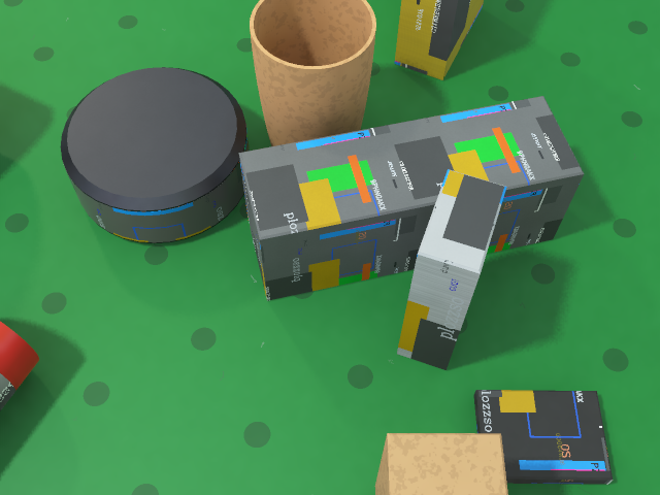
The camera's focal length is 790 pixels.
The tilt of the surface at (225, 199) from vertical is 0°.
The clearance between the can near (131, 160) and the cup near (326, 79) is 1 cm.
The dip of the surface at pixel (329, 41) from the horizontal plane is 87°.
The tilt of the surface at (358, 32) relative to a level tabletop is 88°.
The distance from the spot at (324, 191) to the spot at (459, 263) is 8 cm.
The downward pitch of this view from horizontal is 58°.
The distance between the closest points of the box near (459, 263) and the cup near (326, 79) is 7 cm.
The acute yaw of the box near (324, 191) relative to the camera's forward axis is 75°.
